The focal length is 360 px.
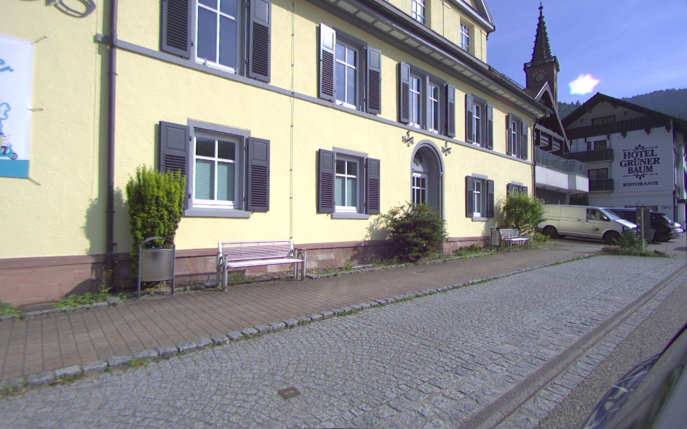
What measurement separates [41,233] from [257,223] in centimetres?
366

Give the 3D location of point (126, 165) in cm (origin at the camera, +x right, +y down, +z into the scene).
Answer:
(-373, -77, 625)

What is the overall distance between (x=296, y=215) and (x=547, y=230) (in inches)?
716

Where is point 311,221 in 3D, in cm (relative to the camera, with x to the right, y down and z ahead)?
(-67, 28, 886)

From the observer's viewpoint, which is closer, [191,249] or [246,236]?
[191,249]

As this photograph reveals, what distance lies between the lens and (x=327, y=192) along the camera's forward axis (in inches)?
360

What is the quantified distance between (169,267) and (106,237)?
139 centimetres

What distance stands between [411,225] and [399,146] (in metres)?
2.62

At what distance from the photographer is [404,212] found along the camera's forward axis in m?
10.4

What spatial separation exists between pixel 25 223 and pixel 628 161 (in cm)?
4357

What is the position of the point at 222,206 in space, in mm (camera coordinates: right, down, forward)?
(-2471, -72, 7525)

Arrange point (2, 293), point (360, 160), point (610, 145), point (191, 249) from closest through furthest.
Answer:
1. point (2, 293)
2. point (191, 249)
3. point (360, 160)
4. point (610, 145)

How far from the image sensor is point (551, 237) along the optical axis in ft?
67.4

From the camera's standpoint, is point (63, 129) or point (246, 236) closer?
point (63, 129)

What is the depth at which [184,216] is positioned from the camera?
22.5 feet

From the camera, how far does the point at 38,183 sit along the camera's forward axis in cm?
543

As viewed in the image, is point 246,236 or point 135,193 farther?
point 246,236

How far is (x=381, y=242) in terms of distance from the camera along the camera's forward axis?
10421mm

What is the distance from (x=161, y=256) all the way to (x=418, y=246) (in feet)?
21.7

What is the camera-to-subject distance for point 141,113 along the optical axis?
6.41 metres

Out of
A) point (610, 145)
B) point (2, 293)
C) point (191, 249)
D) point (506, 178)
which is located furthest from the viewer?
point (610, 145)

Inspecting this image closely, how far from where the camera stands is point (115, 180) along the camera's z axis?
6.11 metres

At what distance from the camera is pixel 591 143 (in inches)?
1429
